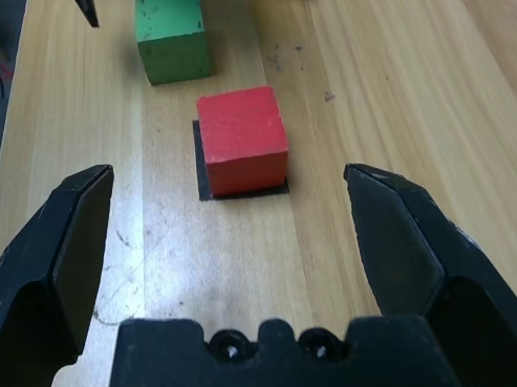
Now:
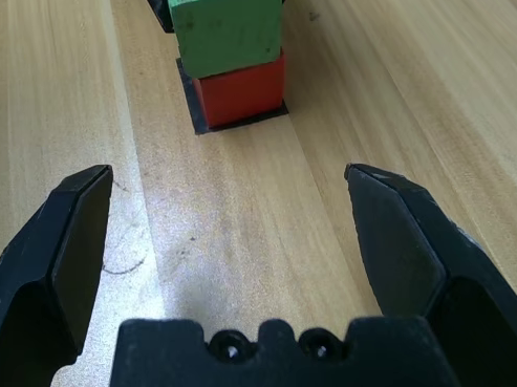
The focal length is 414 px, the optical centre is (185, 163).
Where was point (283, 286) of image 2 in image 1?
hidden
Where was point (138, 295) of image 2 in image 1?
hidden
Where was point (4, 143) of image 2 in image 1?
[22, 182]
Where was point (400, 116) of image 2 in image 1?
hidden
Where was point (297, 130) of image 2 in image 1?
[294, 212]
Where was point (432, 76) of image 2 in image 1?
[437, 175]
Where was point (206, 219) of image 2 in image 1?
[194, 289]
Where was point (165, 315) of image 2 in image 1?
hidden
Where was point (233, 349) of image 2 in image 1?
on the gripper
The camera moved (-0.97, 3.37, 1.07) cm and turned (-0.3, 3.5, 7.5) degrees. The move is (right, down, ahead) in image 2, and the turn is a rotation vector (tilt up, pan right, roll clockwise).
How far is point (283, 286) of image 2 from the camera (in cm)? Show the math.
Same point in image 1: hidden, so can't triangulate
Depth by eye ≈ 17.1 cm
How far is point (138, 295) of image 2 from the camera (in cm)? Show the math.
Same point in image 1: hidden, so can't triangulate
Depth by eye ≈ 17.7 cm
